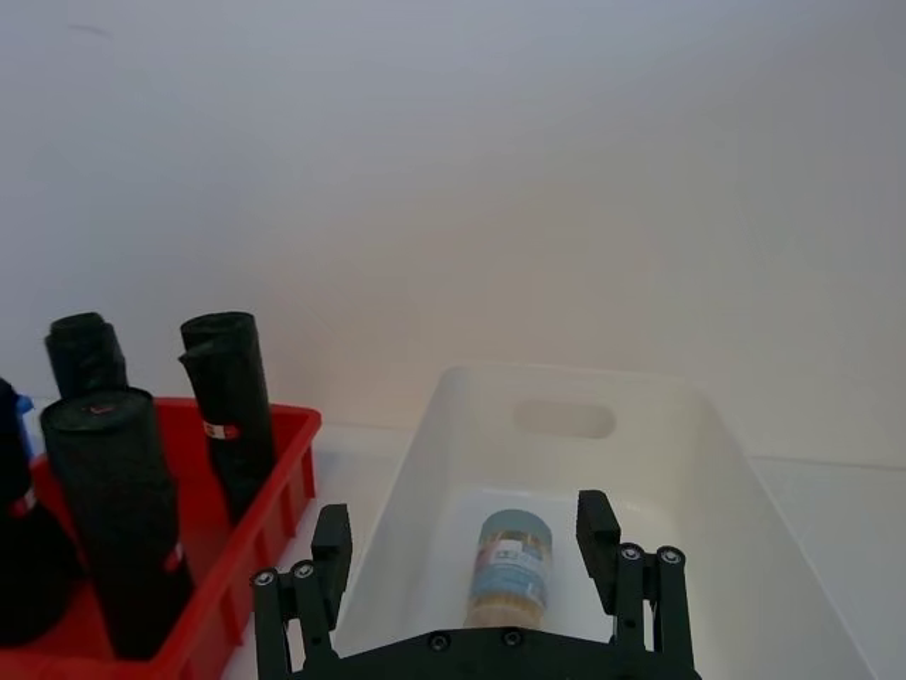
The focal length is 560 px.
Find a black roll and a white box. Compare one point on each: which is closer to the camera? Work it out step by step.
Black roll: pixel (221, 360), depth ≈ 35.6 cm
White box: pixel (511, 435), depth ≈ 44.4 cm
Depths: 35.6 < 44.4
Answer: black roll
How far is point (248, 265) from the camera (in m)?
0.510
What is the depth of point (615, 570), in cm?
13.8
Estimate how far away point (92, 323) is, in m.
0.368
